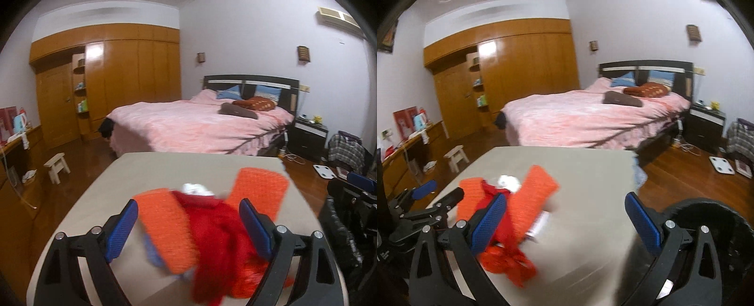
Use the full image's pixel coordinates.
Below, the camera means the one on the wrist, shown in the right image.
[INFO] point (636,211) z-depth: 8 cm
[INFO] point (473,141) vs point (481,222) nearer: point (481,222)
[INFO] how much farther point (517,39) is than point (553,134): 155 cm
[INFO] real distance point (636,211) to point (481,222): 10 cm
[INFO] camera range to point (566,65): 307 cm
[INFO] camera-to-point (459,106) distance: 265 cm
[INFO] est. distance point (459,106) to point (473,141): 112 cm
